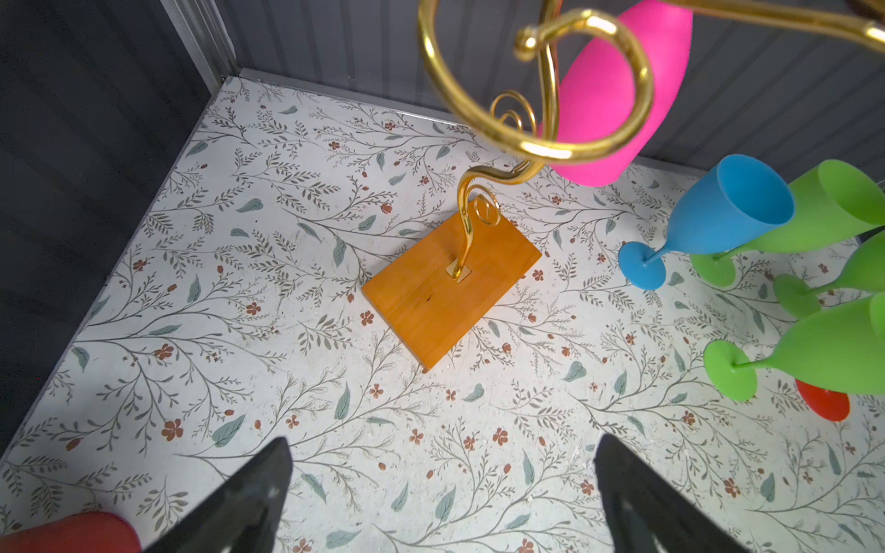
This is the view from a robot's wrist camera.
- what sideways move puts the gripper in line with the blue goblet at (714, 223) in centimetres?
- 28.6cm right
- Looking down the gripper's axis, how far ahead of the tips is the blue goblet at (714, 223) in centimetres?
- approx. 25.1cm
